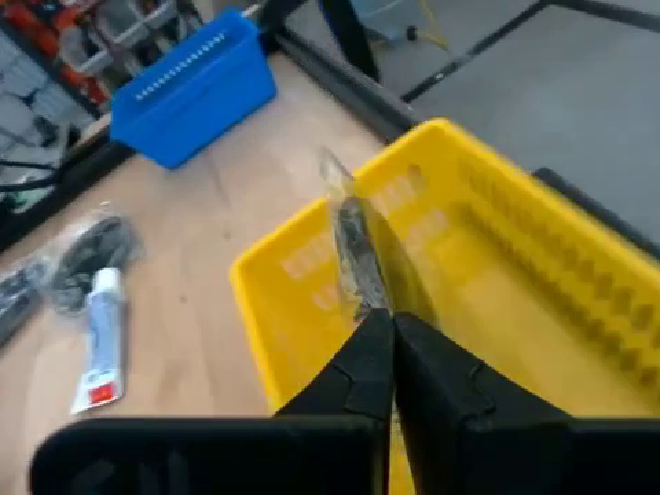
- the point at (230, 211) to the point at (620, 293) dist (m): 0.260
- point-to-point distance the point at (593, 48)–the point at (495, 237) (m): 1.664
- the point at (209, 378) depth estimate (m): 0.239
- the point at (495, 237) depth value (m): 0.184
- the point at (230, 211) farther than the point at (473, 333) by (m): 0.152
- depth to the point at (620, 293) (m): 0.124
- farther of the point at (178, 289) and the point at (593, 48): point at (593, 48)
